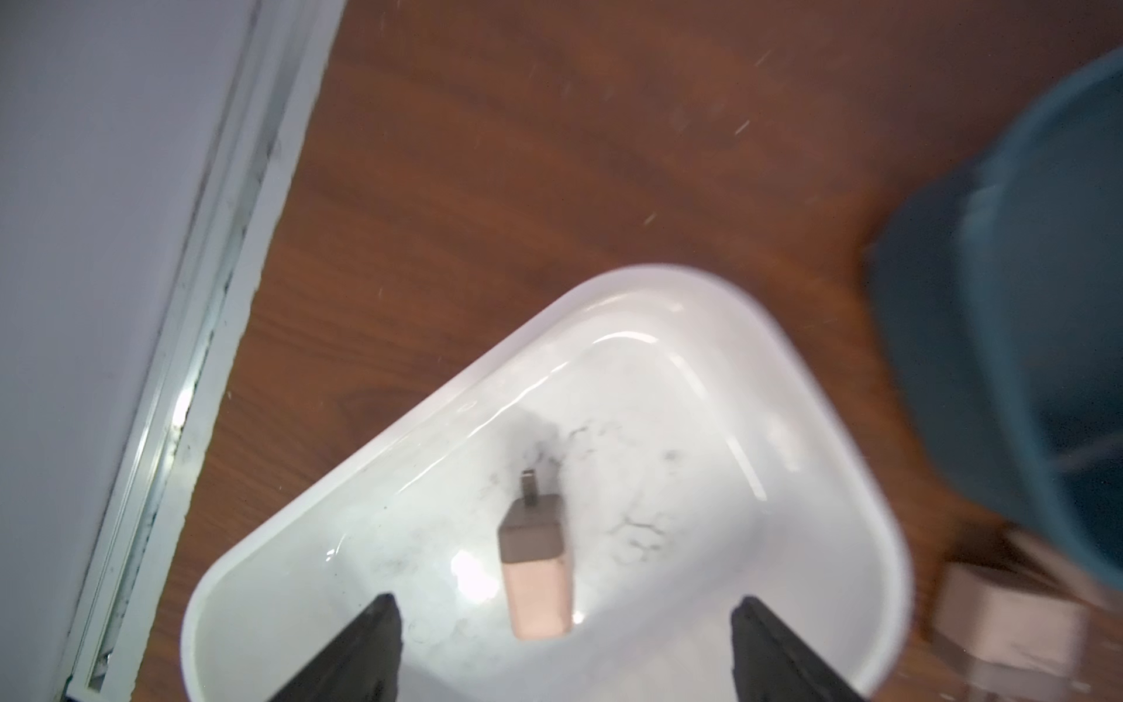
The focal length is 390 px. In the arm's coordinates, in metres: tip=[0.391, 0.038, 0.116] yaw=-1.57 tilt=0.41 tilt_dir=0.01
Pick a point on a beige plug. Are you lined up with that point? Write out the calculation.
Beige plug: at (532, 532)
Where the gripper would land: (562, 461)
Error right in the image ≈ -0.012 m
Error up in the image ≈ -0.020 m
Image right, in the arm's axes = (cos(yaw), sin(yaw)) = (cos(-1.57), sin(-1.57)) = (0.001, -1.000)
Image up, in the arm's axes = (-sin(yaw), cos(yaw)) = (1.000, 0.001)
Move = error right × image right + error up × image up = -0.012 × (0.001, -1.000) + (-0.020) × (1.000, 0.001) = (-0.020, 0.012) m
Goal = tip + move = (0.391, 0.038) + (-0.020, 0.012) = (0.371, 0.050) m
Length of the move = √((-0.020)² + 0.012²) = 0.023 m
Lined up (within 0.02 m)? 0.023 ≥ 0.02, so no
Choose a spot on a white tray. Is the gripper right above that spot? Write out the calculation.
White tray: at (653, 393)
Where the gripper would land: (562, 461)
Error right in the image ≈ 0.044 m
Error up in the image ≈ 0.031 m
Image right, in the arm's axes = (cos(yaw), sin(yaw)) = (cos(-1.57), sin(-1.57)) = (0.001, -1.000)
Image up, in the arm's axes = (-sin(yaw), cos(yaw)) = (1.000, 0.001)
Move = error right × image right + error up × image up = 0.044 × (0.001, -1.000) + 0.031 × (1.000, 0.001) = (0.031, -0.044) m
Goal = tip + move = (0.391, 0.038) + (0.031, -0.044) = (0.422, -0.006) m
Length of the move = √(0.031² + (-0.044)²) = 0.054 m
Lined up (within 0.02 m)? 0.054 ≥ 0.02, so no
